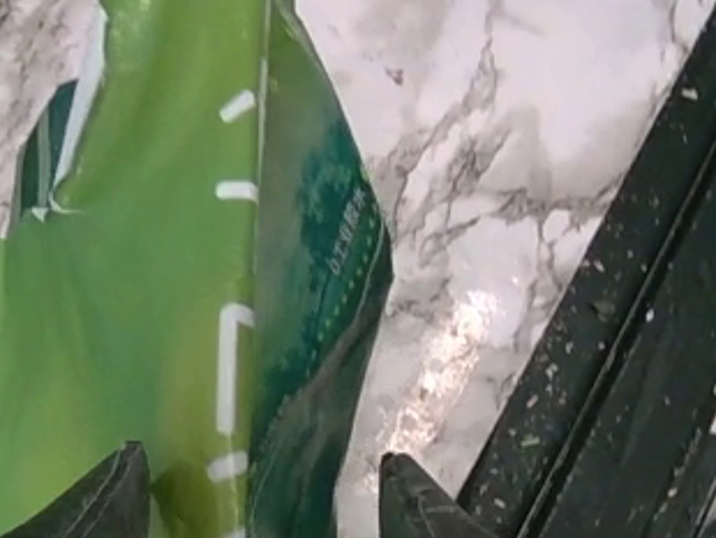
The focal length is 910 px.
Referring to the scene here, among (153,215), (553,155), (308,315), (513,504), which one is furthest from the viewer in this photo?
(553,155)

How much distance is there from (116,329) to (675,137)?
334 millimetres

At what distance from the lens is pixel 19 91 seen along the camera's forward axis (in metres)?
0.351

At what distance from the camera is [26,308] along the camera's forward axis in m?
0.176

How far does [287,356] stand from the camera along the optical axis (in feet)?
0.688

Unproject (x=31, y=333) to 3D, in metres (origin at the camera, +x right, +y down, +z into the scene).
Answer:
(-0.064, 0.013, 0.174)

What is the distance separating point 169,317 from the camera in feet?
0.500

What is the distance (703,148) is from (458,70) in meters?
0.121

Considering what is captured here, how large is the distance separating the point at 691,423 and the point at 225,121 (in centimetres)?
29.4

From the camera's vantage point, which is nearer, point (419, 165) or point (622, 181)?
point (419, 165)

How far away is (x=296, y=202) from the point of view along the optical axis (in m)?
0.217

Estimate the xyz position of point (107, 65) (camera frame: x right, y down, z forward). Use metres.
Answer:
(-0.047, -0.038, 0.170)

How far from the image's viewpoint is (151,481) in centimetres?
14.4

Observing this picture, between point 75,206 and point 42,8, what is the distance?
0.228 metres

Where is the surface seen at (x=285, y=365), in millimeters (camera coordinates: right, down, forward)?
(-17, 23, 209)

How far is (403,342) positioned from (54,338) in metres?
0.210

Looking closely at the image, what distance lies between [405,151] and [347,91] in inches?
1.37

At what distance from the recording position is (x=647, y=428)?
38.3 centimetres

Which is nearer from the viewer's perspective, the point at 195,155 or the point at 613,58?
the point at 195,155

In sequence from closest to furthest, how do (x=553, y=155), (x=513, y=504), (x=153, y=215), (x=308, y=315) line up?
(x=153, y=215) → (x=308, y=315) → (x=513, y=504) → (x=553, y=155)

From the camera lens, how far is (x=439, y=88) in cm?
39.9

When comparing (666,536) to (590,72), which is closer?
(666,536)

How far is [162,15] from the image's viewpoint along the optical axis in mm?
172
